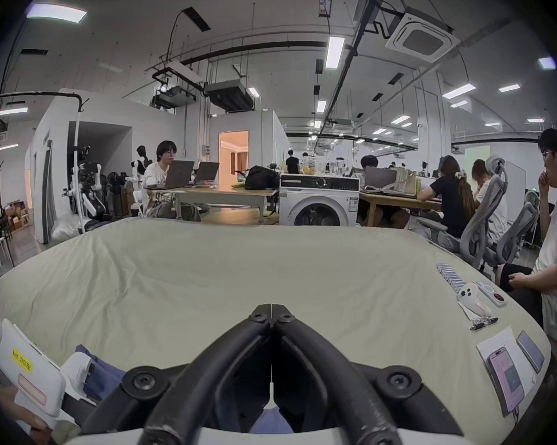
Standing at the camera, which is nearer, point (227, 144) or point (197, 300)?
point (197, 300)

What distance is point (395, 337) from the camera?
25.9 cm

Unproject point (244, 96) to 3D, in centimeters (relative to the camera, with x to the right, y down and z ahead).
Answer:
(-97.5, -374.4, 455.6)

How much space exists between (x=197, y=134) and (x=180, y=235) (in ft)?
18.609

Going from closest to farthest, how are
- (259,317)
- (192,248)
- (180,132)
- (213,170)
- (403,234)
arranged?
(259,317) < (192,248) < (403,234) < (213,170) < (180,132)

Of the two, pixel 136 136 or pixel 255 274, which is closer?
pixel 255 274

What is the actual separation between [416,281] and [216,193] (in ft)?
3.847

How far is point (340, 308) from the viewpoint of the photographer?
14.14 inches

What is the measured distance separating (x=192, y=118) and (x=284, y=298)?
21.419 ft

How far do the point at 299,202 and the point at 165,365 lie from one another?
1.221 meters

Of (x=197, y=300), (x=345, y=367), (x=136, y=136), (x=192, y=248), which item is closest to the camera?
(x=345, y=367)

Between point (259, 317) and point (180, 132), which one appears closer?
point (259, 317)

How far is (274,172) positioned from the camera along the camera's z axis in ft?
4.243

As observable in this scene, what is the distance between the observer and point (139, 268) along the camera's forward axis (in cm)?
45.1

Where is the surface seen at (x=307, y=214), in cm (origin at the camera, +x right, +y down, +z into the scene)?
(21.9, -6.3, 136.6)

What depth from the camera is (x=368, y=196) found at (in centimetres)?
123.7

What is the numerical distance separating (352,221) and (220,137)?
5.775 meters

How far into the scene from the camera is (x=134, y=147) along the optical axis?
11.700ft

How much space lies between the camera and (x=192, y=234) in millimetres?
793

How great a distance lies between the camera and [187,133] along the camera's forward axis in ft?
16.919

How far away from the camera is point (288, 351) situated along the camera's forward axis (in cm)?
7.2

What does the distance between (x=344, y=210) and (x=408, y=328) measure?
1.081m

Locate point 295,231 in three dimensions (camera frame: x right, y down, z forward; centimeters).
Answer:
(8.2, 4.3, 90.5)
